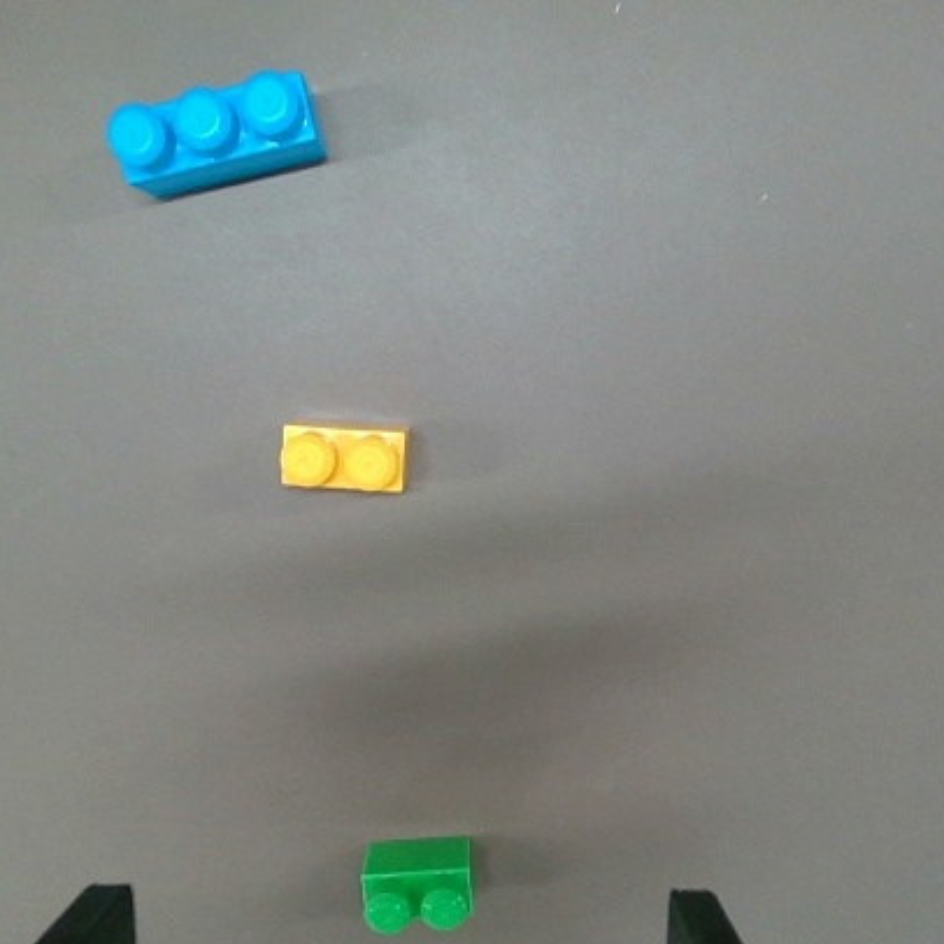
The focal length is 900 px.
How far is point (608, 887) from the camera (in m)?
0.56
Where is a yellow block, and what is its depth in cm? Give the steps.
Pixel: (359, 459)
Edges: (281, 456), (405, 461)
Span in pixels = √((405 - 281)² + (461 - 456)²) = 124 px
Actual span ≈ 6.2 cm
Depth = focal length × actual span / span in pixels = 900 × 6.2 / 124 = 45.0 cm
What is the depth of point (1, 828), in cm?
54.9
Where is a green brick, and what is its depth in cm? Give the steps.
Pixel: (412, 877)
Edges: (364, 889), (471, 881)
Span in pixels = √((471 - 364)² + (889 - 881)²) = 107 px
Actual span ≈ 6.1 cm
Depth = focal length × actual span / span in pixels = 900 × 6.1 / 107 = 51.3 cm
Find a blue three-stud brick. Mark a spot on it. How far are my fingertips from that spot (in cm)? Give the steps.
Where the fingertips would meet: pixel (406, 908), depth ≈ 16.4 cm
Blue three-stud brick: pixel (215, 138), depth ≈ 41.2 cm
Forward = object depth - fingertip depth = 41.2 - 16.4 = 24.8 cm
Right of the fingertips ≈ -10.4 cm
Down from the fingertips ≈ -26.0 cm
Distance = √(forward² + right² + down²) = √(24.8² + (-10.4)² + (-26.0)²) = 37.4 cm
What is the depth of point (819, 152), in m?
0.46
